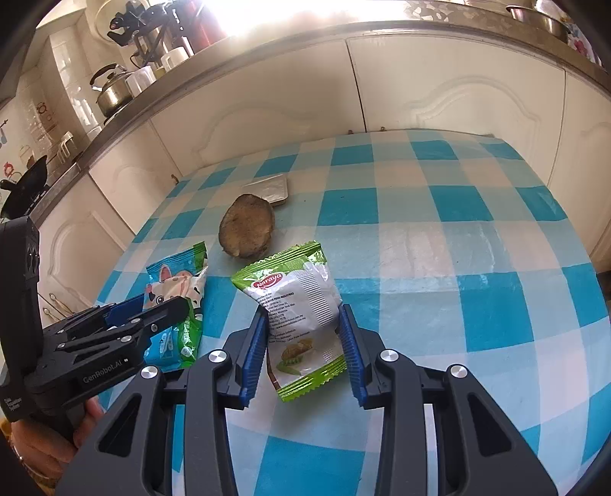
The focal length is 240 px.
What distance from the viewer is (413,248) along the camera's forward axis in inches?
6.59

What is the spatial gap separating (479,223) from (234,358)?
0.206m

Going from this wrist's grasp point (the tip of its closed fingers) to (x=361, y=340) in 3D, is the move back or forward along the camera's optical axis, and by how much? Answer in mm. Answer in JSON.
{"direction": "back", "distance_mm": 41}

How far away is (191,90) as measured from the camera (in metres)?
0.302

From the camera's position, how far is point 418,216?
18.8cm

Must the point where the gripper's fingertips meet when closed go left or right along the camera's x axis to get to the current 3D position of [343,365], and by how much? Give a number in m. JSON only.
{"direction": "right", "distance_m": 0.018}

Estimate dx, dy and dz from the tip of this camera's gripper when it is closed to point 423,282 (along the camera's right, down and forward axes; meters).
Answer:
(0.078, -0.016, 0.017)

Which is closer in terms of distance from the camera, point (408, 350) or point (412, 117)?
point (408, 350)

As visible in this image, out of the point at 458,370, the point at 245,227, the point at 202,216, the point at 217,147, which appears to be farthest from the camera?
the point at 217,147

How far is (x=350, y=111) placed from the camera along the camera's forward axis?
30.9 centimetres

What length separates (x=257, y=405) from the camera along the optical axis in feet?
0.390

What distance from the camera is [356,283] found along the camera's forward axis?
0.161 m

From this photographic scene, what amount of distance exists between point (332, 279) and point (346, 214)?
0.101 m

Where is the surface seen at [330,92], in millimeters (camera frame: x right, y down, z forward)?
(35, -239, 290)

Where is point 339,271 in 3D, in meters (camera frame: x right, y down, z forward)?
(0.024, 0.013, 0.173)

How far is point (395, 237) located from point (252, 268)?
0.381ft

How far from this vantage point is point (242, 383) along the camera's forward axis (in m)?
0.070

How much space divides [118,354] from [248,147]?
39.2cm

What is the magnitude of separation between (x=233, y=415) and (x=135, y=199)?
2.275 feet

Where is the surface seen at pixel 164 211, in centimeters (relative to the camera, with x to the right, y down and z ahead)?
(-24.1, -7.0, 34.3)

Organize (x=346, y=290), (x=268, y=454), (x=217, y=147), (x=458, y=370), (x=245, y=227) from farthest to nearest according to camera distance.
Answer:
(x=217, y=147) → (x=245, y=227) → (x=346, y=290) → (x=268, y=454) → (x=458, y=370)

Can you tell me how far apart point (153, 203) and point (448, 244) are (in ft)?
2.250

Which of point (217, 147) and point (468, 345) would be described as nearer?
point (468, 345)

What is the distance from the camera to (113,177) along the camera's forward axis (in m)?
0.494

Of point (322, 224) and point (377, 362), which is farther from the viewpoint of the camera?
point (322, 224)

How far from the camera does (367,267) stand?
16.8 centimetres

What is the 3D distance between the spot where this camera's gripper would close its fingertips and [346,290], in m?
0.041
